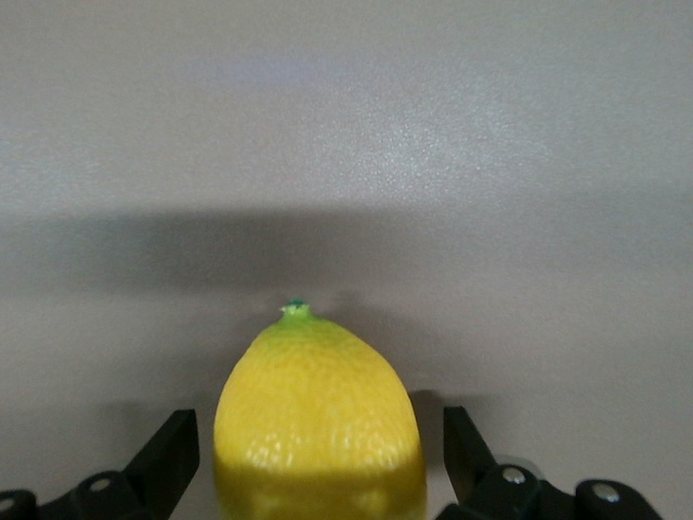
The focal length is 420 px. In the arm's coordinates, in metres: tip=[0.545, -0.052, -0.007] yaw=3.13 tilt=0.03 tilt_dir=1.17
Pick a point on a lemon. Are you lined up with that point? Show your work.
Lemon: at (317, 423)
Spot straight below the gripper: (321, 414)
Error right in the picture ~ 0.004 m
Error up in the picture ~ 0.026 m (as if seen from straight overhead; perspective puts the point's pixel below the landing spot)
Picture right, in the arm's axes = (cos(yaw), sin(yaw)) = (cos(3.13), sin(3.13)) = (-1.000, 0.012)
Picture up, in the arm's axes = (-sin(yaw), cos(yaw)) = (-0.012, -1.000)
Move = error right * picture right + error up * picture up = 0.004 * (-1.000, 0.012) + 0.026 * (-0.012, -1.000) = (-0.004, -0.026) m
New position = tip + move = (0.545, -0.052) + (-0.004, -0.026) = (0.541, -0.078) m
Length of the move = sqrt((-0.004)**2 + (-0.026)**2) = 0.026 m
Lined up (within 0.02 m)? 0.026 >= 0.02, so no
